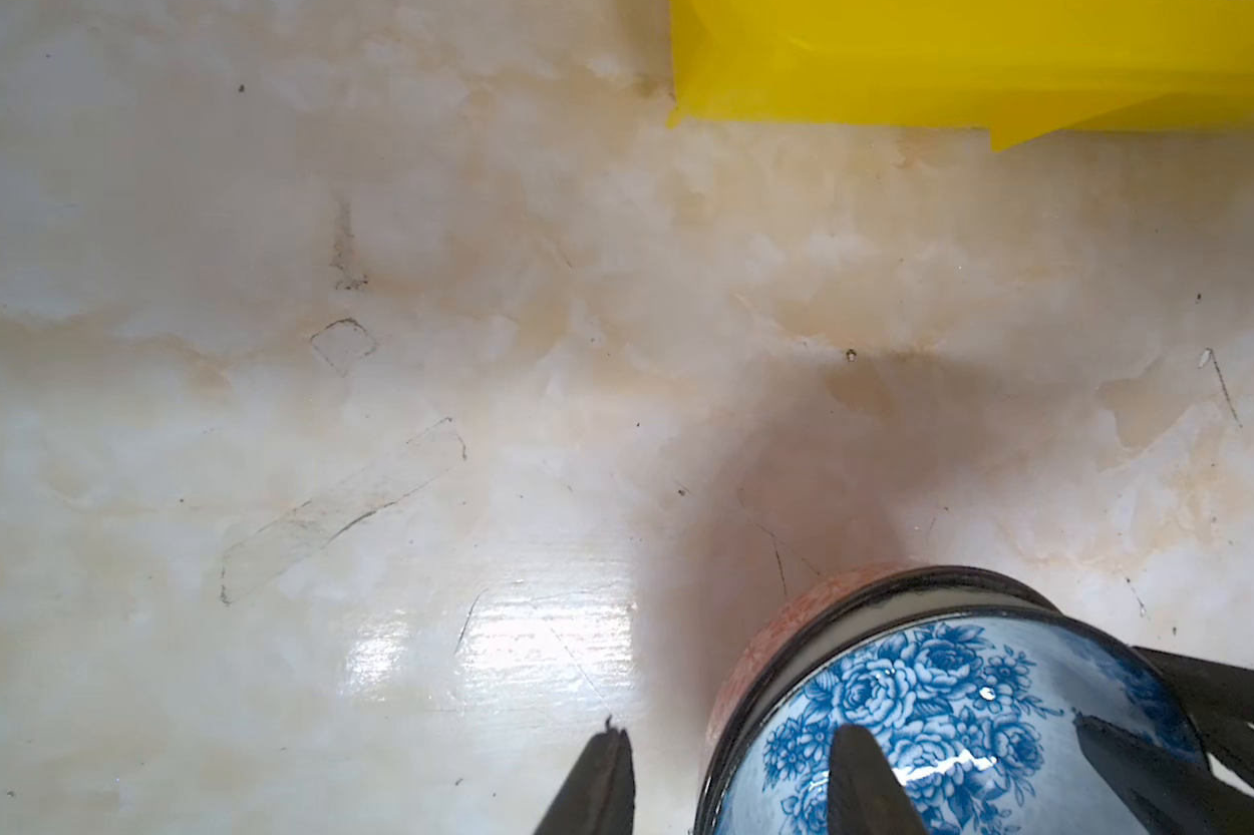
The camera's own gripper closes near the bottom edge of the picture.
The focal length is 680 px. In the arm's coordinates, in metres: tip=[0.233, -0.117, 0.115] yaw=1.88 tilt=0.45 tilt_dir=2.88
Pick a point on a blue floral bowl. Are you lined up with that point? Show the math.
Blue floral bowl: pixel (927, 713)
Where the gripper would land: (620, 541)
Gap right in the picture ≈ 0.088 m
Gap up in the picture ≈ -0.048 m
Picture right, in the arm's axes = (cos(yaw), sin(yaw)) = (cos(1.88), sin(1.88)) = (-0.304, 0.953)
Picture up, in the arm's axes = (-sin(yaw), cos(yaw)) = (-0.953, -0.304)
Move = gap right × picture right + gap up × picture up = 0.088 × (-0.304, 0.953) + (-0.048) × (-0.953, -0.304) = (0.019, 0.098) m
Goal = tip + move = (0.233, -0.117) + (0.019, 0.098) = (0.252, -0.019) m
Distance to move = √(0.019² + 0.098²) = 0.100 m
Lined up (within 0.02 m)? 0.100 ≥ 0.02, so no
